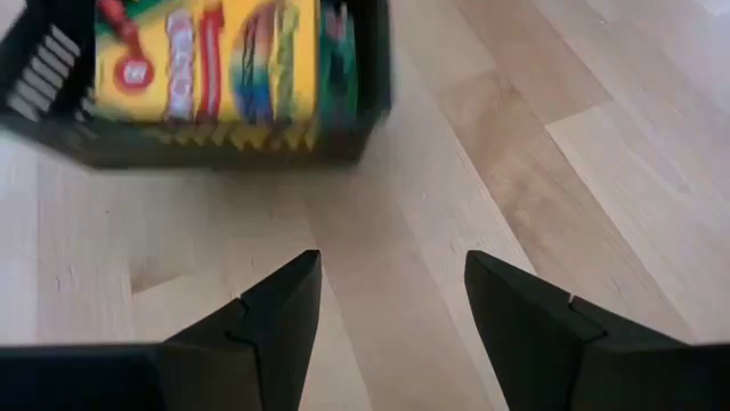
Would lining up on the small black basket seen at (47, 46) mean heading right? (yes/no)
no
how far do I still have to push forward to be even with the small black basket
approximately 7.8 cm
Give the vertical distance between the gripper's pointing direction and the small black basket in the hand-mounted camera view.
up: 6.3 cm
